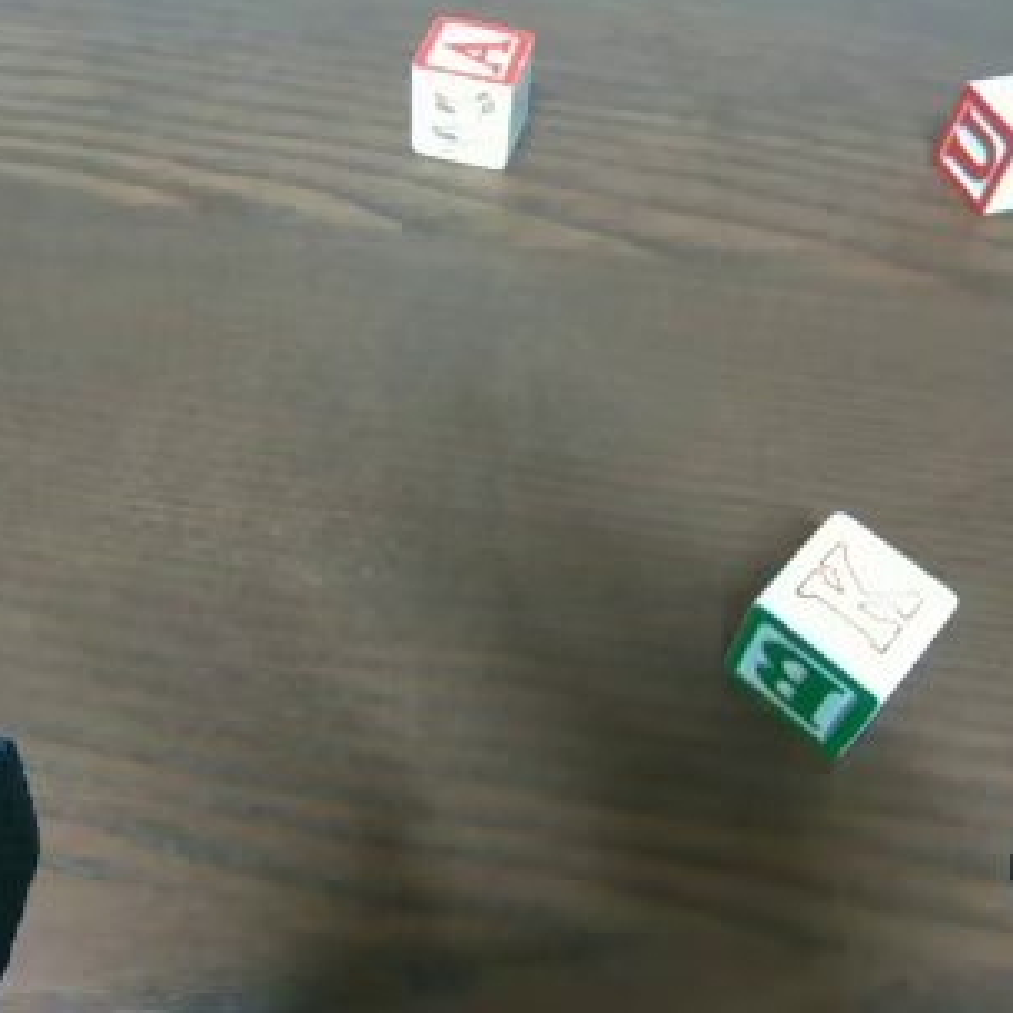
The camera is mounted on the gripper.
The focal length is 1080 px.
Q1. Could you tell me whether the green-edged cube at pixel <841, 632> would fit into a gap 5 centimetres wide?
A1. Yes

Q2. what is distance of the green-edged cube at pixel <841, 632> to the camera
(Unit: centimetres)
A2. 20.3 centimetres

